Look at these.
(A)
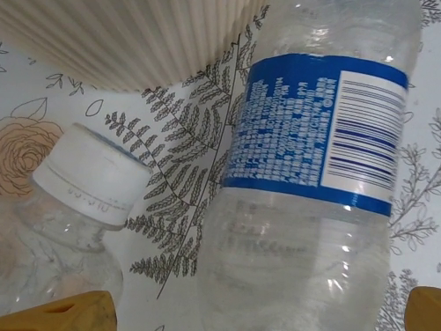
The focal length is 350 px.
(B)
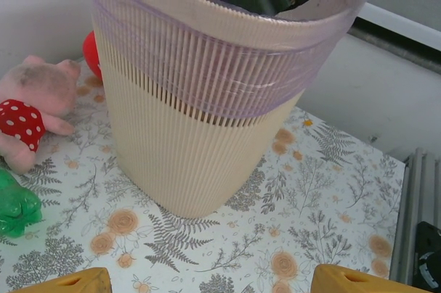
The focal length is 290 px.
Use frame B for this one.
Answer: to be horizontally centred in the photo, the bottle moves right.
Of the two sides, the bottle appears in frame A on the right.
